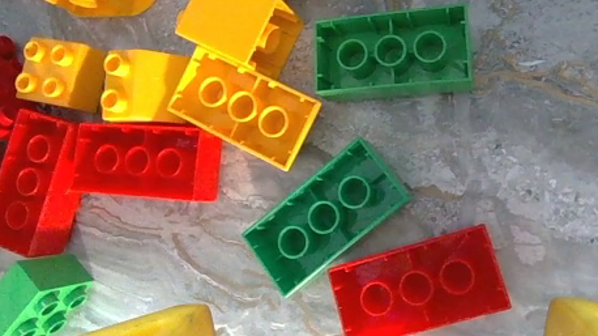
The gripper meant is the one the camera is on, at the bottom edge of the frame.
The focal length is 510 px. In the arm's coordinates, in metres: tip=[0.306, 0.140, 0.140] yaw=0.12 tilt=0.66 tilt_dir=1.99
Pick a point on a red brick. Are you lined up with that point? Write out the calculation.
Red brick: pixel (419, 288)
Where the gripper would land if it went straight down: (442, 276)
Gap right in the image ≈ -0.010 m
Gap up in the image ≈ -0.005 m
Image right, in the arm's axes = (cos(yaw), sin(yaw)) = (cos(0.12), sin(0.12)) = (0.993, 0.120)
Image up, in the arm's axes = (-sin(yaw), cos(yaw)) = (-0.120, 0.993)
Move = gap right · image right + gap up · image up = -0.010 · (0.993, 0.120) + (-0.005) · (-0.120, 0.993) = (-0.009, -0.006) m
Target = tip + move = (0.306, 0.140) + (-0.009, -0.006) = (0.297, 0.134) m
Length of the move = √((-0.009)² + (-0.006)²) = 0.011 m
Lined up (within 0.02 m)? 0.011 < 0.02, so yes
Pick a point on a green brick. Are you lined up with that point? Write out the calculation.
Green brick: pixel (325, 216)
Where the gripper would land if it went straight down: (442, 276)
Gap right in the image ≈ -0.047 m
Gap up in the image ≈ 0.024 m
Image right, in the arm's axes = (cos(yaw), sin(yaw)) = (cos(0.12), sin(0.12)) = (0.993, 0.120)
Image up, in the arm's axes = (-sin(yaw), cos(yaw)) = (-0.120, 0.993)
Move = gap right · image right + gap up · image up = -0.047 · (0.993, 0.120) + 0.024 · (-0.120, 0.993) = (-0.050, 0.018) m
Target = tip + move = (0.306, 0.140) + (-0.050, 0.018) = (0.256, 0.158) m
Length of the move = √((-0.050)² + 0.018²) = 0.053 m
Lined up (within 0.02 m)? 0.053 ≥ 0.02, so no
